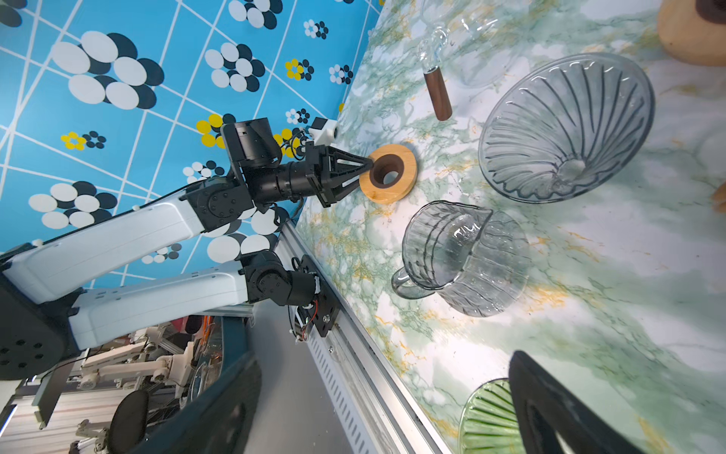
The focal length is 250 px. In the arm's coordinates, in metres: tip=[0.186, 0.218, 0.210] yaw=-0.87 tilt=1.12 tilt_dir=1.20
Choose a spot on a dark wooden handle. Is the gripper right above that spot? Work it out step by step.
Dark wooden handle: at (435, 78)
Where the gripper would land: (543, 354)
Error right in the picture ≈ -0.026 m
Error up in the picture ≈ 0.284 m
Picture right, in the arm's axes = (cos(yaw), sin(yaw)) = (cos(-0.87), sin(-0.87)) = (0.645, -0.764)
Picture up, in the arm's axes = (-sin(yaw), cos(yaw)) = (0.764, 0.645)
Move = error right × picture right + error up × picture up = -0.026 × (0.645, -0.764) + 0.284 × (0.764, 0.645) = (0.200, 0.203) m
Goal = tip + move = (0.186, 0.218) + (0.200, 0.203) = (0.386, 0.421) m
Distance to move = √(0.200² + 0.203²) = 0.285 m
Lined up (within 0.02 m)? 0.285 ≥ 0.02, so no
